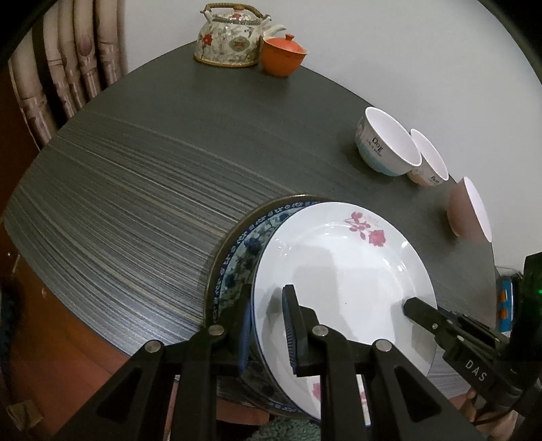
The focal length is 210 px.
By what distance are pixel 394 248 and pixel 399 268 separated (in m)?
0.020

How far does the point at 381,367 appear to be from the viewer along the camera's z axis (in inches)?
2.08

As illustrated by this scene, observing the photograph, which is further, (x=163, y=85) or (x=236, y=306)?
(x=163, y=85)

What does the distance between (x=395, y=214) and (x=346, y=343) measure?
0.261 metres

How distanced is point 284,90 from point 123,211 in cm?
30.6

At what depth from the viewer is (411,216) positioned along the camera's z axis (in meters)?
0.276

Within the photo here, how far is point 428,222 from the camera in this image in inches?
11.44

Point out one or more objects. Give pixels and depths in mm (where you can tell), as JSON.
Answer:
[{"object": "dark grey table", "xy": [136, 204], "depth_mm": 166}, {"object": "orange lidded cup", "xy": [283, 54], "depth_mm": 255}, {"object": "flowered teapot", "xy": [230, 37]}, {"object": "blue-patterned plate", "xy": [237, 265], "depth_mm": 141}]

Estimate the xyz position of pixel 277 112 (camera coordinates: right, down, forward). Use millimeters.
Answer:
(14, -175, 264)

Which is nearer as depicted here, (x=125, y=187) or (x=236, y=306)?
(x=236, y=306)

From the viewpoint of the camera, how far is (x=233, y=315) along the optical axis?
0.088 meters

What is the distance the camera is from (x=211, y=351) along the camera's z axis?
2.59 inches

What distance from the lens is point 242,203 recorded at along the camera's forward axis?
19.7 cm

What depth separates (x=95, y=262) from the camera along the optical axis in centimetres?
13.7

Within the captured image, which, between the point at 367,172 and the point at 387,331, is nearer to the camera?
the point at 387,331

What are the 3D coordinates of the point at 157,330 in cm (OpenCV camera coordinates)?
(-9.0, 7.8, 13.8)

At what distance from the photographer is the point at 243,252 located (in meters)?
0.145

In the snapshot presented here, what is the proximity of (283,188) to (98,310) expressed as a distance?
0.218 m
